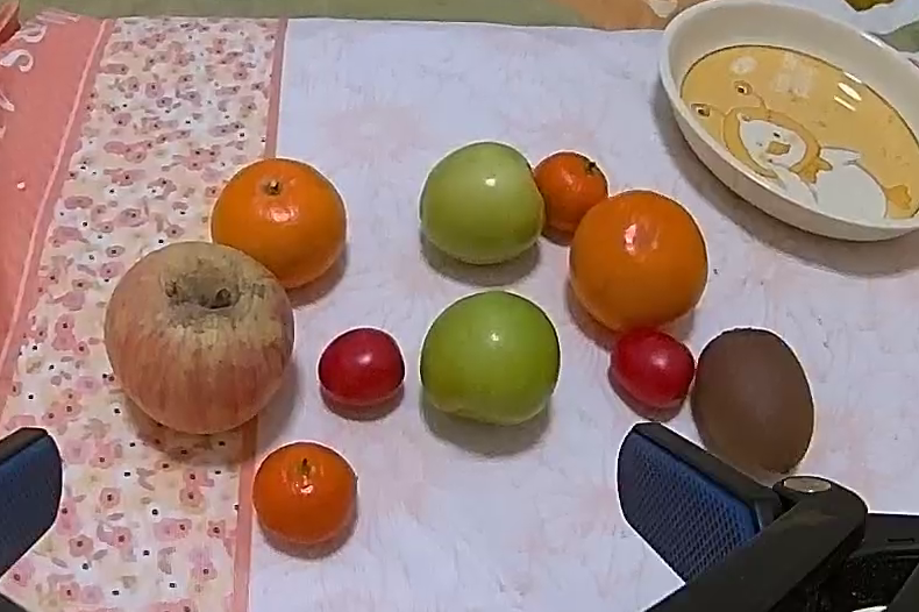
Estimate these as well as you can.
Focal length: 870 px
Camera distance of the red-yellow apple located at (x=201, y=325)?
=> 29.7 cm
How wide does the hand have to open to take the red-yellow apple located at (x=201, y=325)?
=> 6.8 cm
